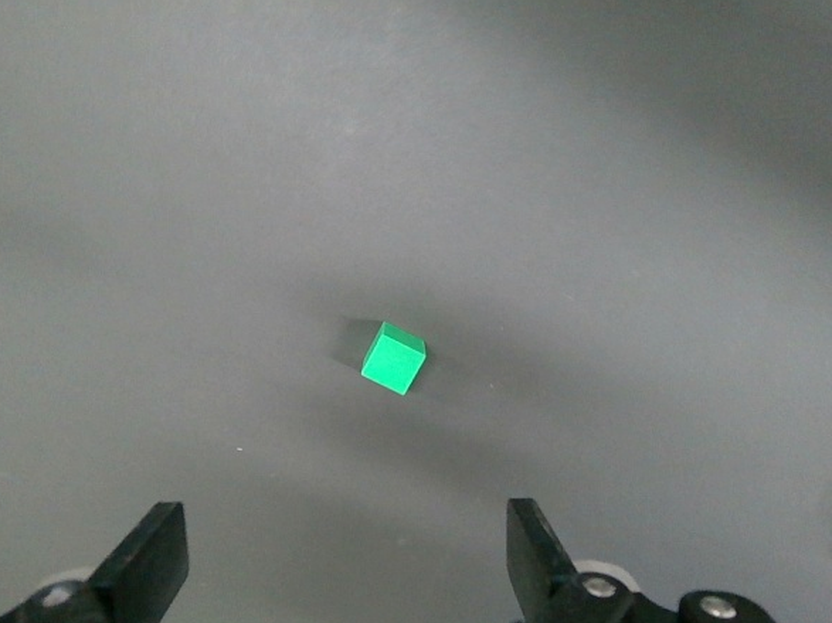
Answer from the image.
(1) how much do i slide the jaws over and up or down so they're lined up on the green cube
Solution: right 19mm, then up 21mm
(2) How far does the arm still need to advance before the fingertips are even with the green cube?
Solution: 233mm
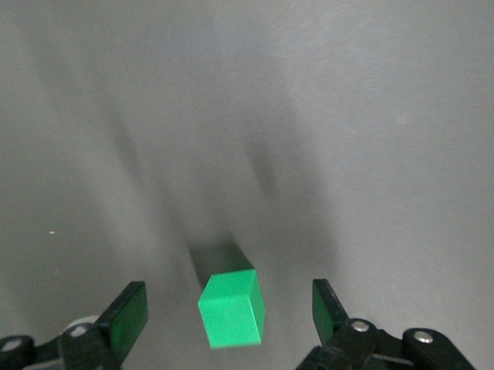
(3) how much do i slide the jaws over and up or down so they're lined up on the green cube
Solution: left 2mm, then down 13mm
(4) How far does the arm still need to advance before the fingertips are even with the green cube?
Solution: 23mm
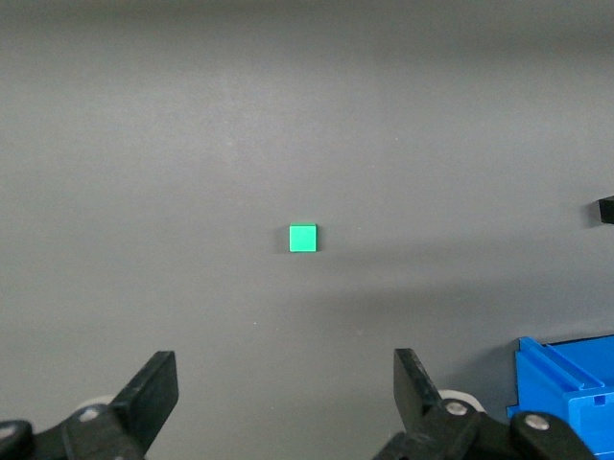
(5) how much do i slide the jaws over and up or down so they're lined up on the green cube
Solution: right 1mm, then up 34mm
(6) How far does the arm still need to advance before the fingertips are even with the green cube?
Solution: 355mm
